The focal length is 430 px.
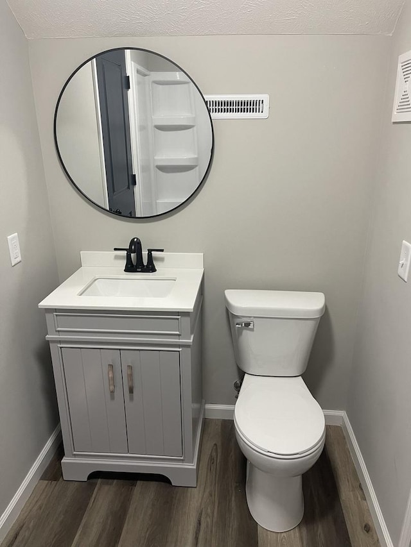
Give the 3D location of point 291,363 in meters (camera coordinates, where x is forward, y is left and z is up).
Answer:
(1.94, -0.39, -0.41)

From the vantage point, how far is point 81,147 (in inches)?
75.6

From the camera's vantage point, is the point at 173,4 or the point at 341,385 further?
the point at 341,385

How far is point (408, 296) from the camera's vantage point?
147 cm

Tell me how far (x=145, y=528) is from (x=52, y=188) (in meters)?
1.54

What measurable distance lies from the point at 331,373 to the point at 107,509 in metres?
1.24

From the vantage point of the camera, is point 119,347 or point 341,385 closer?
point 119,347

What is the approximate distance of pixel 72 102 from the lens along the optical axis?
73.4 inches

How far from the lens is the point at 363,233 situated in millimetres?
1962

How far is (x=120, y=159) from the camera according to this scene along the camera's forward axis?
1.93 m

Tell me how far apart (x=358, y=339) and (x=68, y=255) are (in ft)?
4.85

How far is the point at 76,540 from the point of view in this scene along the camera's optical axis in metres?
1.67

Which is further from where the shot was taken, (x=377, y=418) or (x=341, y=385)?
(x=341, y=385)

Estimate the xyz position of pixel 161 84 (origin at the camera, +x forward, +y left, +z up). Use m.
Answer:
(1.82, 0.19, 0.81)

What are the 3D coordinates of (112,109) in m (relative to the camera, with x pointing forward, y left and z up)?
(1.87, 0.41, 0.72)

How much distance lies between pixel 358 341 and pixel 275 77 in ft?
4.17

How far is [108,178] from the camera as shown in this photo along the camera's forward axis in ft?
6.43

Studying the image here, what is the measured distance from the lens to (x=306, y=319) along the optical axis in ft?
6.10

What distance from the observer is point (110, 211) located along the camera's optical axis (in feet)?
6.61

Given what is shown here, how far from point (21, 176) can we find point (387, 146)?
1506 millimetres

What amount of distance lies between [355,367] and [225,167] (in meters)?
1.16
